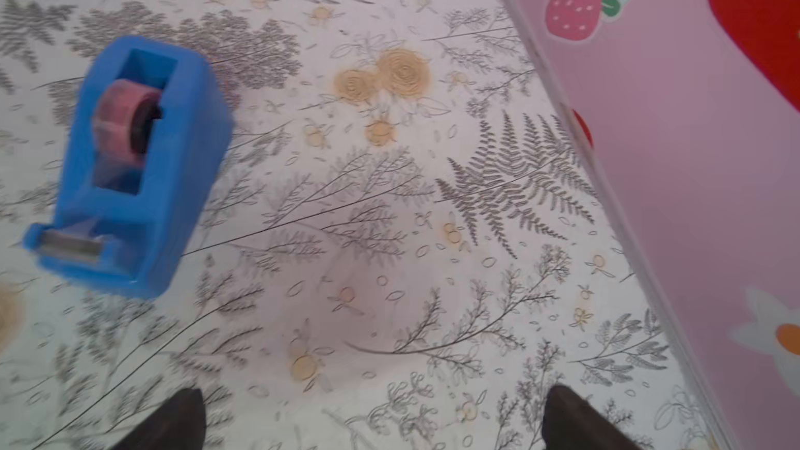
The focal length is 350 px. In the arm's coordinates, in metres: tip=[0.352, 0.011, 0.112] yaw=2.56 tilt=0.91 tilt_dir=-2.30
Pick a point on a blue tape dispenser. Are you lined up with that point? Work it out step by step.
Blue tape dispenser: at (139, 167)
Where the gripper would land if lowered straight down: (338, 398)
Error right in the picture ≈ -0.106 m
Error up in the picture ≈ 0.096 m
Picture right, in the arm's axes = (cos(yaw), sin(yaw)) = (cos(2.56), sin(2.56)) = (-0.836, 0.549)
Picture up, in the arm's axes = (-sin(yaw), cos(yaw)) = (-0.549, -0.836)
Move = error right × picture right + error up × picture up = -0.106 × (-0.836, 0.549) + 0.096 × (-0.549, -0.836) = (0.036, -0.138) m
Target = tip + move = (0.352, 0.011) + (0.036, -0.138) = (0.388, -0.127) m
Length of the move = √(0.036² + (-0.138)²) = 0.143 m
Lined up (within 0.02 m)? 0.143 ≥ 0.02, so no
